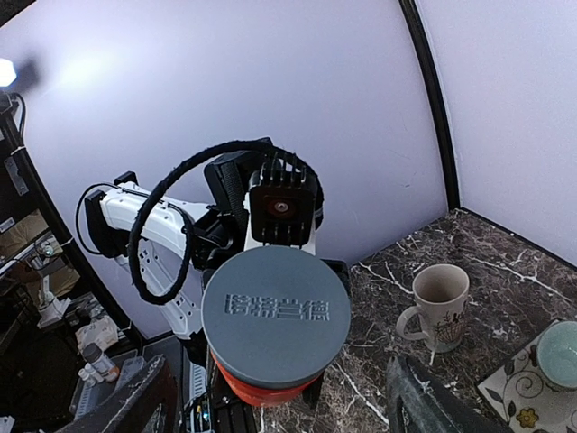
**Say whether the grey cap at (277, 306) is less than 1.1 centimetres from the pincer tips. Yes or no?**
no

